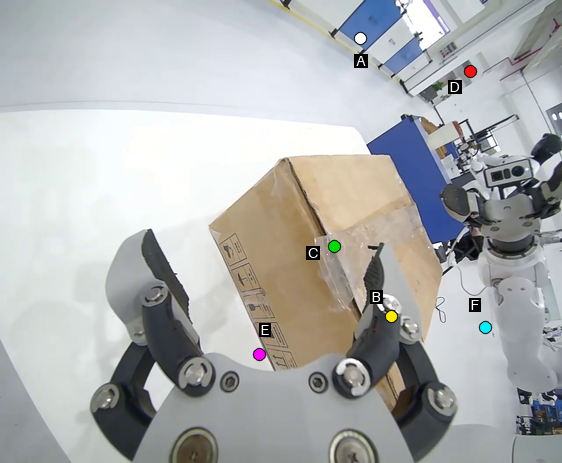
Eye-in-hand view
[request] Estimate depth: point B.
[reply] 0.08 metres
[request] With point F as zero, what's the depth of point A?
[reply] 0.48 metres
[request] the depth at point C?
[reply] 0.17 metres
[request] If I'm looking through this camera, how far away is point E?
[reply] 0.28 metres
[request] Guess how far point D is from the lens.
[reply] 4.19 metres
